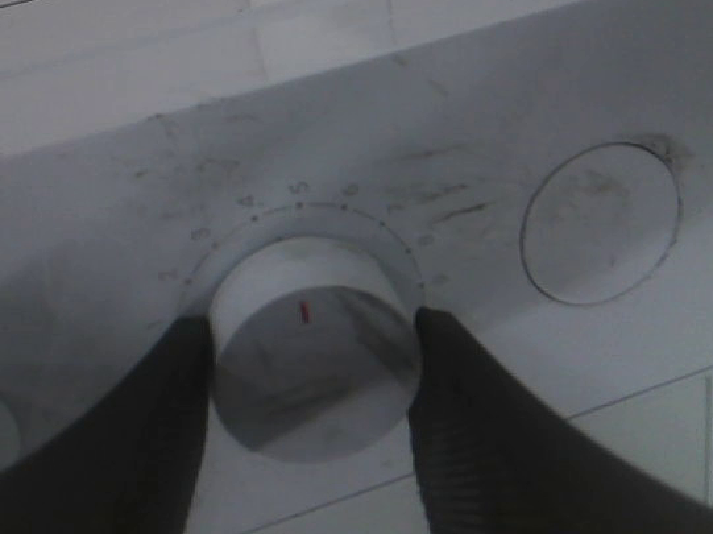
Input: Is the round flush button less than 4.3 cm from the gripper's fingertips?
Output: no
